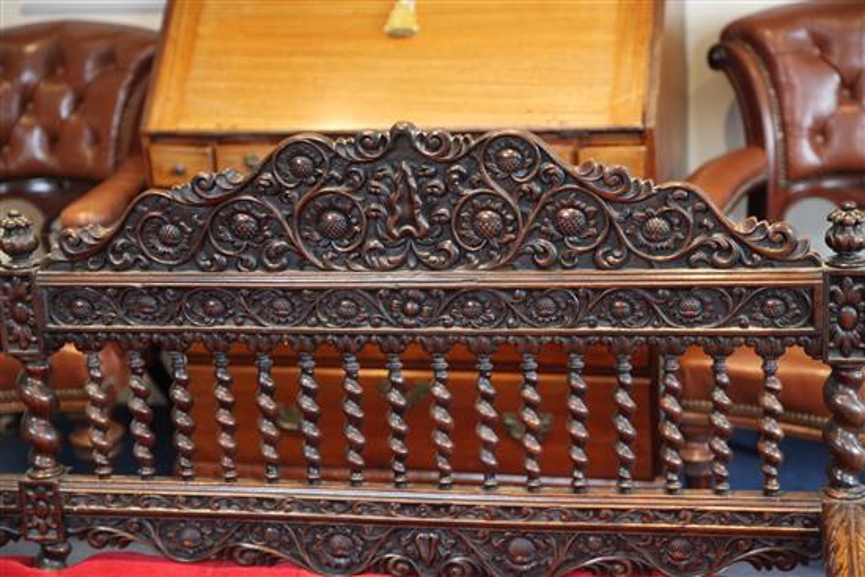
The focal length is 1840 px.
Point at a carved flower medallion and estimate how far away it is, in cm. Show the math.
Pixel: (511, 158)
Edge pixels: (485, 154), (538, 162)
Span in the image = sqrt((538 - 485)^2 + (162 - 154)^2) = 54 px
Real span: about 7.9 cm
Depth = focal length * real span / span in the image = 1840 * 7.9 / 54 = 269.2 cm
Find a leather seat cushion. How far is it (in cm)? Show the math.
Pixel: (750, 379)
Edge pixels: (681, 371), (821, 385)
Span in the image = sqrt((821 - 681)^2 + (385 - 371)^2) = 141 px
Real span: about 29.6 cm
Depth = focal length * real span / span in the image = 1840 * 29.6 / 141 = 386.3 cm
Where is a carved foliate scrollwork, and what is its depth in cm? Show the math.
Pixel: (438, 307)
Edge pixels: (54, 307), (809, 307)
Span in the image = 809 - 54 = 755 px
Real span: about 113.1 cm
Depth = focal length * real span / span in the image = 1840 * 113.1 / 755 = 275.6 cm
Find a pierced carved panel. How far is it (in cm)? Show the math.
Pixel: (422, 213)
Edge pixels: (63, 238), (806, 244)
Span in the image = sqrt((806 - 63)^2 + (244 - 238)^2) = 743 px
Real span: about 110.2 cm
Depth = focal length * real span / span in the image = 1840 * 110.2 / 743 = 272.9 cm
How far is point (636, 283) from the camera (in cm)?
269.7
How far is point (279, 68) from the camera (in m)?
4.455
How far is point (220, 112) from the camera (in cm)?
438.7
